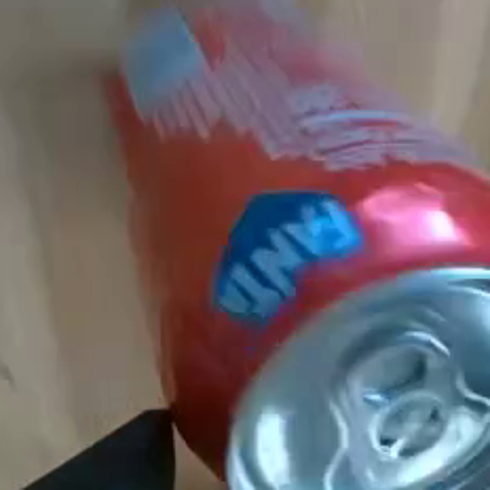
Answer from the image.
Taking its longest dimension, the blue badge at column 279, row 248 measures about 0.020m.
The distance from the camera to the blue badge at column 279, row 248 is 0.089m.
